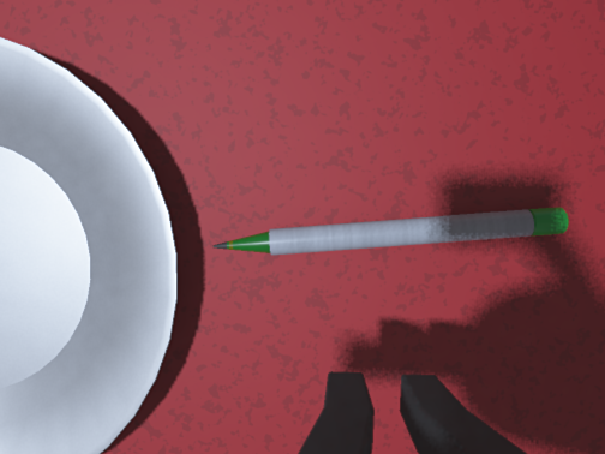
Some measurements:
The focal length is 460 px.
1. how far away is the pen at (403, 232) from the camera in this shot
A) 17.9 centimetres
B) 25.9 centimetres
A
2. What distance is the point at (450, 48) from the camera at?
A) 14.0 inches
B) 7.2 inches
B
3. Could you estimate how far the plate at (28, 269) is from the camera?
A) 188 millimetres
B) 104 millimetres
A
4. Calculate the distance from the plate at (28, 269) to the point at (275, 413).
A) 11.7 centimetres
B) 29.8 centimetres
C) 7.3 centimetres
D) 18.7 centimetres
A
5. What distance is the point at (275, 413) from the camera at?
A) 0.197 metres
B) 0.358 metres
A
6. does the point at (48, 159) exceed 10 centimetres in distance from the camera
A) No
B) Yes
B
